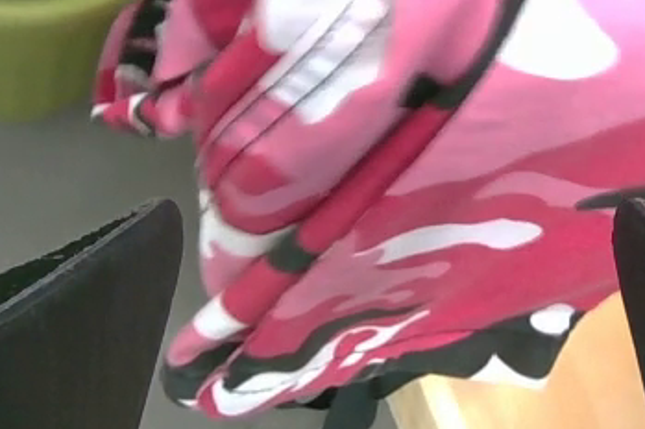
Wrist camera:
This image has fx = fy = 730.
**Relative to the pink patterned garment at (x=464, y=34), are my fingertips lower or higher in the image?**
lower

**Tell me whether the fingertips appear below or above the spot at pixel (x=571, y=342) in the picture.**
above

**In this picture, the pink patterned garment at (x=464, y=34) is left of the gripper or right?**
right

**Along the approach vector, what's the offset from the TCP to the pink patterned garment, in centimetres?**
around 2.5 centimetres

